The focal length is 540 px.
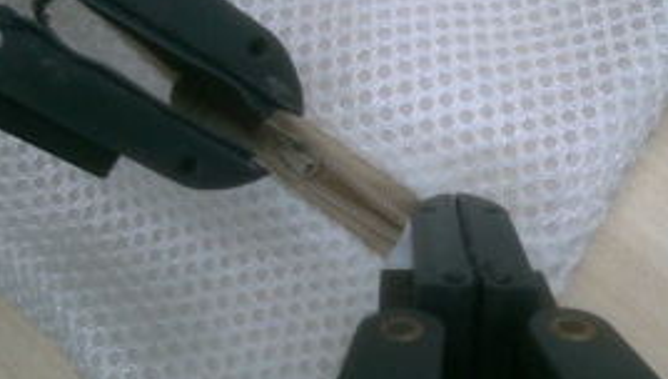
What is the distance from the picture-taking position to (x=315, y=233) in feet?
0.383

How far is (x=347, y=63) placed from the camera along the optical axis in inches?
4.76

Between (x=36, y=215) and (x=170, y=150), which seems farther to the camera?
(x=36, y=215)

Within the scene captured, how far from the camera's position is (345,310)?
10.3 cm

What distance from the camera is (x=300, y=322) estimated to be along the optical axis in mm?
105

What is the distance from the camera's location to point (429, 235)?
79mm

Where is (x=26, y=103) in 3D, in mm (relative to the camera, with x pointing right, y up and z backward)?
(-38, 11, -74)

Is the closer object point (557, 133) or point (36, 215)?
point (557, 133)

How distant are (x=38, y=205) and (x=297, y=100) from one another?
0.078m

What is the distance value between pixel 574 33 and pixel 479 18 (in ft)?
0.068

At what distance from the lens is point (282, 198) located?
0.392 ft

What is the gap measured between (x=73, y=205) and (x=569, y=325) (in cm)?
11.1

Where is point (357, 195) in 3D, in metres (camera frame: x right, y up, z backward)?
(0.005, -0.001, -0.113)

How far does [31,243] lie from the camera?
0.130 meters

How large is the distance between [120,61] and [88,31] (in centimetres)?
1.2

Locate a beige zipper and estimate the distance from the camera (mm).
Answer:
[345,200], 114 mm

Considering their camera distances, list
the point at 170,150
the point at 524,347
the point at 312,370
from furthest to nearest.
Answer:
the point at 312,370 → the point at 170,150 → the point at 524,347

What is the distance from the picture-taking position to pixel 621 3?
10.8 centimetres
